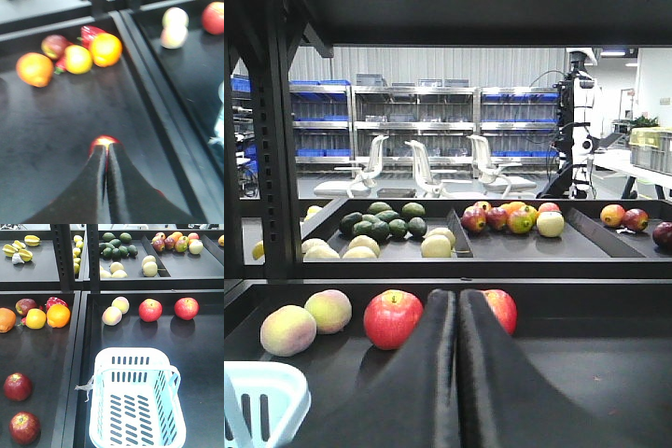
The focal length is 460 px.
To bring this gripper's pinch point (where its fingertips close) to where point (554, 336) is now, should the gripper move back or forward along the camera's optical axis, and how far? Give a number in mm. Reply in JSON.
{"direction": "forward", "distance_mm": 673}

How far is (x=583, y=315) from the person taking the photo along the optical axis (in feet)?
2.847

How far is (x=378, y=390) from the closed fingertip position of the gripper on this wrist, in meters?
0.049

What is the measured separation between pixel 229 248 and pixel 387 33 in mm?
679

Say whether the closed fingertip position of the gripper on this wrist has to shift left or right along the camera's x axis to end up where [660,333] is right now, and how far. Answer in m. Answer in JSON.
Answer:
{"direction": "right", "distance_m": 0.364}

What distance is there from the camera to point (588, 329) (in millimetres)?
820

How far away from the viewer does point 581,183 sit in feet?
7.537

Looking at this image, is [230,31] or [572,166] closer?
[230,31]

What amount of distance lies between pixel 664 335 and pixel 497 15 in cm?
80.1

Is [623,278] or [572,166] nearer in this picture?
[623,278]

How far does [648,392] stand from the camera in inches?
24.97

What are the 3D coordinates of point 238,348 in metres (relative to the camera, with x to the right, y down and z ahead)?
(-0.324, 0.192, 0.733)

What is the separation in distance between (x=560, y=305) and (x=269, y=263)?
54.7cm

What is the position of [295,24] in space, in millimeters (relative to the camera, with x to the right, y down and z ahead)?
(-323, -426, 987)

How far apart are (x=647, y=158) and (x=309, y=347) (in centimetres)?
226.2

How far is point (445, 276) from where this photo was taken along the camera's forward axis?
3.155 ft

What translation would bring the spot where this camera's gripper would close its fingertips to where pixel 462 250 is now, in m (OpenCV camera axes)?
(0.035, 0.040, 1.075)

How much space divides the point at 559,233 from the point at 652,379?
0.753m

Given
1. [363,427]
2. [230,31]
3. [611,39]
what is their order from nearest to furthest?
1. [363,427]
2. [230,31]
3. [611,39]

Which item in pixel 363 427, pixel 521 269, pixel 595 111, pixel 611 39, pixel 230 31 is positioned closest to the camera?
pixel 363 427

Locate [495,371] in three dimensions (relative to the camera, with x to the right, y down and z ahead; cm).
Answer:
(0.8, 2.5, 8.0)

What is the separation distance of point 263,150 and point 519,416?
2.795 ft

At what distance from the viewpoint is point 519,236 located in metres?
1.407

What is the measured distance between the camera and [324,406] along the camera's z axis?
0.616 metres

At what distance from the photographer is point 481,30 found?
1.207m

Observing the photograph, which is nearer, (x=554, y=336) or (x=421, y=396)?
(x=421, y=396)

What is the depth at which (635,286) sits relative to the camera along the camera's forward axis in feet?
2.809
